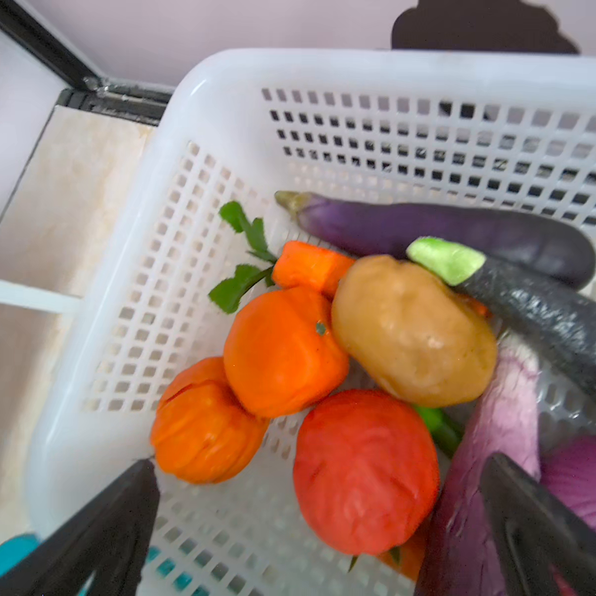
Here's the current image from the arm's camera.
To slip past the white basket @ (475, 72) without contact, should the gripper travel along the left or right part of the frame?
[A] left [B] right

A

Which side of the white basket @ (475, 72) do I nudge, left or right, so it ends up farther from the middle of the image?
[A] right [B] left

B

